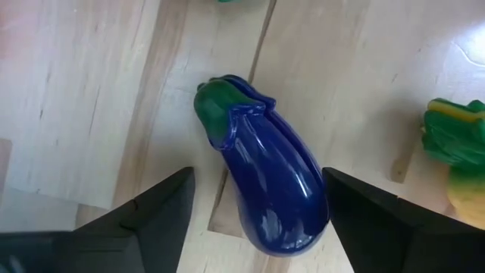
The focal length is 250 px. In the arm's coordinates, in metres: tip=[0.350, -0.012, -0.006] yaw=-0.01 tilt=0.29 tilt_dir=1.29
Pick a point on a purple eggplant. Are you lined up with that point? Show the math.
Purple eggplant: at (267, 186)
Going straight down, the gripper lands at: (265, 177)
Error right in the image ≈ -0.003 m
Error up in the image ≈ 0.002 m
Image right, in the arm's axes = (cos(yaw), sin(yaw)) = (cos(-0.01), sin(-0.01)) = (1.000, -0.010)
Image up, in the arm's axes = (-sin(yaw), cos(yaw)) = (0.010, 1.000)
Move = error right × image right + error up × image up = -0.003 × (1.000, -0.010) + 0.002 × (0.010, 1.000) = (-0.003, 0.002) m
Goal = tip + move = (0.350, -0.012) + (-0.003, 0.002) = (0.347, -0.010) m
Length of the move = √((-0.003)² + 0.002²) = 0.004 m
Lined up (within 0.02 m)? 0.004 < 0.02, so yes
